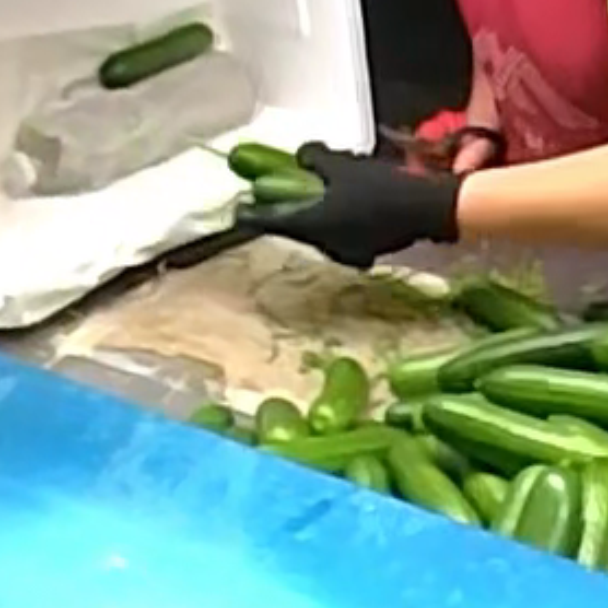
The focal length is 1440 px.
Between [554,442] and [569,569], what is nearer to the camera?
[569,569]

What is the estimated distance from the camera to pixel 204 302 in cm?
124.5

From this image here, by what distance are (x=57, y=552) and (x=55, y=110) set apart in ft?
2.523

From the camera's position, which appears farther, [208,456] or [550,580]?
[208,456]

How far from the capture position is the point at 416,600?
23.45 inches

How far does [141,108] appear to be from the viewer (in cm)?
133.1

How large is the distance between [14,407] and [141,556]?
0.147m

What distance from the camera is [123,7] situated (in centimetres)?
132.4

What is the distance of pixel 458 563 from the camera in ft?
2.014

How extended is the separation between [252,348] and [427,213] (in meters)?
0.185

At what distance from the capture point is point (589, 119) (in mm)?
1166

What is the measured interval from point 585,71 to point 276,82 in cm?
40.0

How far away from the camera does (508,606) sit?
0.582 metres

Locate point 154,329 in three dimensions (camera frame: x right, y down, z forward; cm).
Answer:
(-12.0, 2.1, 117.4)

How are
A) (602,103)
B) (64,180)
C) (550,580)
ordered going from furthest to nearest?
(64,180) > (602,103) > (550,580)

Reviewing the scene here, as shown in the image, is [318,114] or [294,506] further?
[318,114]

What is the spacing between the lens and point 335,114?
1.449m

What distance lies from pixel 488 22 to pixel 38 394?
0.620 m

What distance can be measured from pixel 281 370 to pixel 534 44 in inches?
13.37

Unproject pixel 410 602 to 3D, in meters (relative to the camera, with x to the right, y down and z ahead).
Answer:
(0.044, 0.125, 0.595)

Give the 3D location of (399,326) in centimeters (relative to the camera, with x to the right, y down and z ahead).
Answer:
(7.6, 1.9, 115.5)

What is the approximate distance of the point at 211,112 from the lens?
137.0cm

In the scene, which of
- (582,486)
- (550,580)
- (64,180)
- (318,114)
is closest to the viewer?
(550,580)
